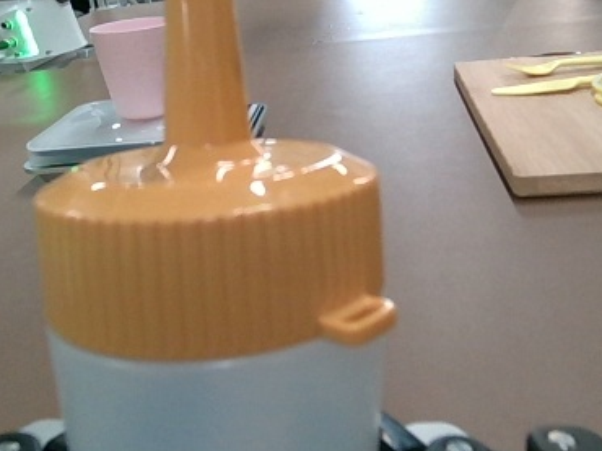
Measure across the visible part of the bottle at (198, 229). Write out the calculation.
Actual size ~ 5.2 cm
Edge pixels: (39, 246), (380, 210)
Size in pixels = sqrt((380 - 39)**2 + (246 - 210)**2) = 343 px
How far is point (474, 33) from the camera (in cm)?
93.6
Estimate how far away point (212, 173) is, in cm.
9.0
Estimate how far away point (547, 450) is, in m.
0.101
